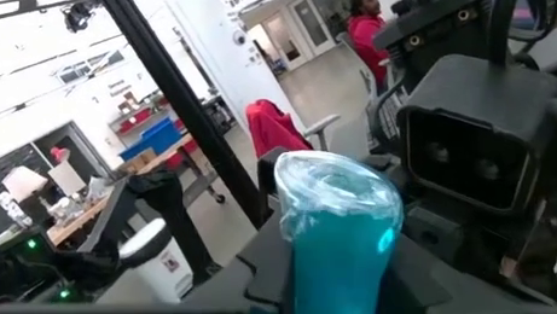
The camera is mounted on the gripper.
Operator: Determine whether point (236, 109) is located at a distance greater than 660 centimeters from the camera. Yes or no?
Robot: No
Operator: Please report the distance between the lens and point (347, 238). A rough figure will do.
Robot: Around 8 centimeters
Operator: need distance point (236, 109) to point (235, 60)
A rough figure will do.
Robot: Around 56 centimeters
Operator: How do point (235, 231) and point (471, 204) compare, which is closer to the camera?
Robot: Point (471, 204)
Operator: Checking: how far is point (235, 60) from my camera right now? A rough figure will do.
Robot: Around 457 centimeters
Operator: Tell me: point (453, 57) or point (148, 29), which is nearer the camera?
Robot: Point (453, 57)
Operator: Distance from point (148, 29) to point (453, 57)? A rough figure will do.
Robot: Around 53 centimeters
